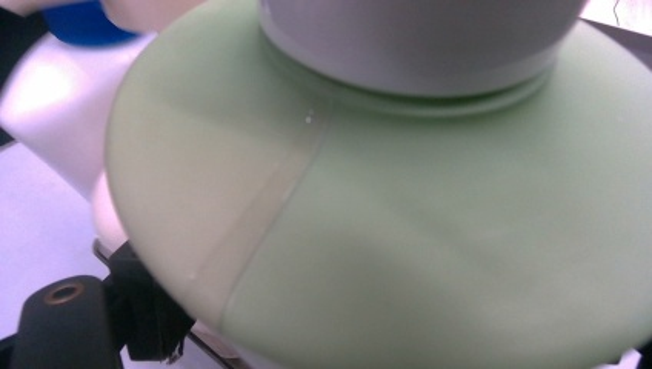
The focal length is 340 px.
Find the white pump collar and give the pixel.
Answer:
(415, 37)

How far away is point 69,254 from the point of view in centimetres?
29.4

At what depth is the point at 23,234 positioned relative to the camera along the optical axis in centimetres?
30.4

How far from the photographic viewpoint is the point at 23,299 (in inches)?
10.60

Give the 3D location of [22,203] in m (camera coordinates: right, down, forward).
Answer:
(-0.297, 0.019, 0.325)

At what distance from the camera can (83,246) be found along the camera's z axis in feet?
0.98

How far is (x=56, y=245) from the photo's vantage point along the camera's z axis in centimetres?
29.9

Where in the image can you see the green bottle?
(431, 231)

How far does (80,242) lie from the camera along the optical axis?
0.30 metres

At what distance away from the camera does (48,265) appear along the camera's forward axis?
287 millimetres

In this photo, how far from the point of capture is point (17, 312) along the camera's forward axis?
0.861 ft
